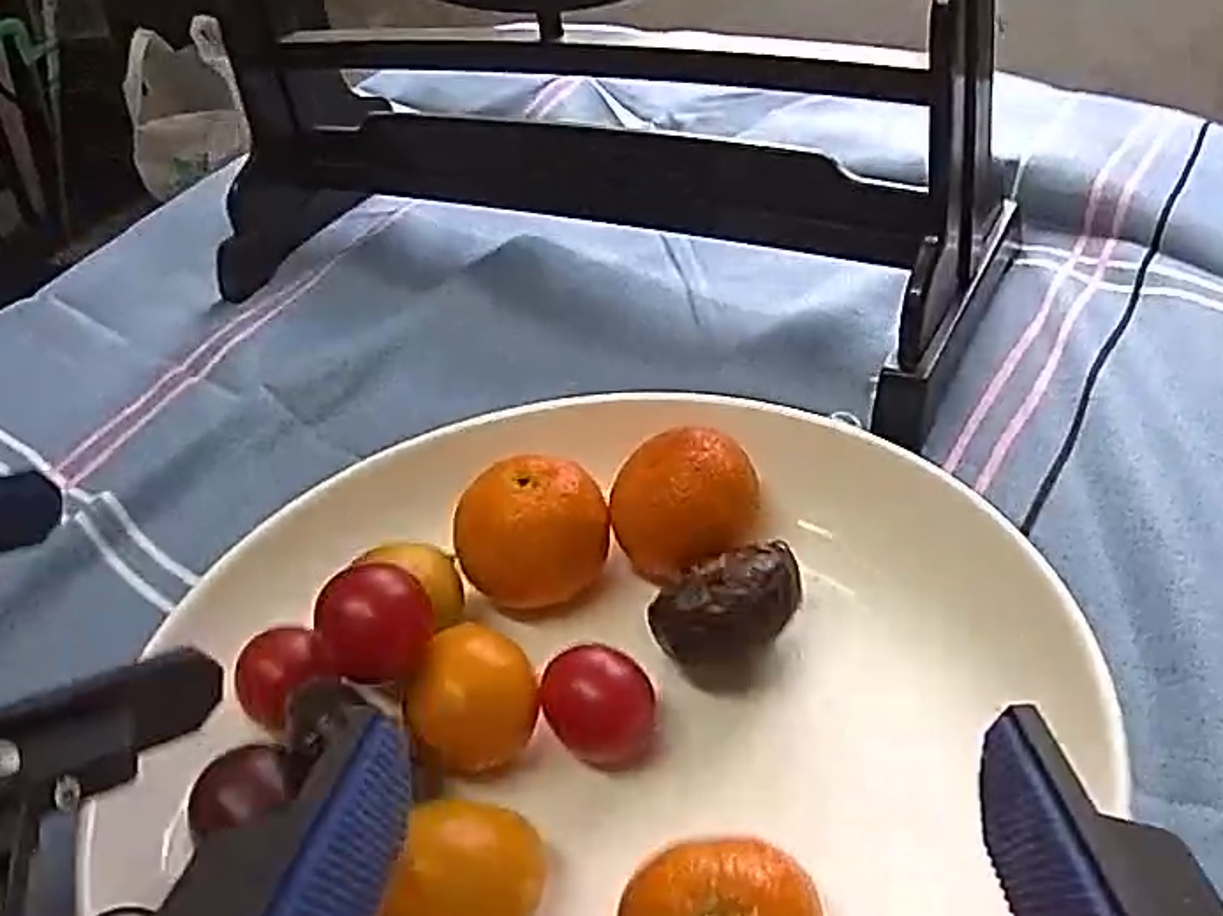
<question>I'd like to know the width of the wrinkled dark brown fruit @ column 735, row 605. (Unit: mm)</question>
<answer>28 millimeters or so.</answer>
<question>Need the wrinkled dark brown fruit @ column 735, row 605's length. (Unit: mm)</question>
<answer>It's 41 millimeters long.</answer>
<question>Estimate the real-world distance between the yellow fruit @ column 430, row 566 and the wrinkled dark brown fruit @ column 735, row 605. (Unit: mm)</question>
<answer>The distance is about 83 millimeters.</answer>
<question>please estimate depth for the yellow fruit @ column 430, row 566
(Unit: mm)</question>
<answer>It's 286 millimeters away.</answer>
